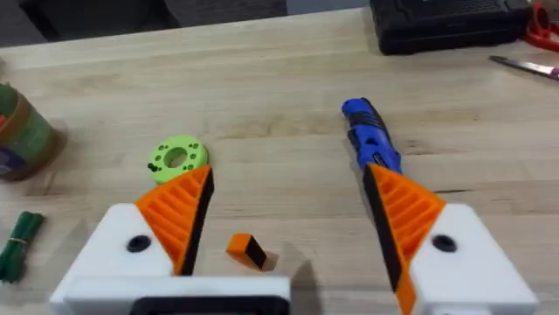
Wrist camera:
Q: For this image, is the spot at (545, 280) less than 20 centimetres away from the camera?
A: no
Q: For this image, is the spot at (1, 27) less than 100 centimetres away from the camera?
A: no
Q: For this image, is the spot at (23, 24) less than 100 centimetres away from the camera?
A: no
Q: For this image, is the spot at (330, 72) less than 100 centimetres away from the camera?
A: yes
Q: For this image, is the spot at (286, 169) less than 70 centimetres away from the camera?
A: yes
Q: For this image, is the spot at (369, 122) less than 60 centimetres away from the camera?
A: yes
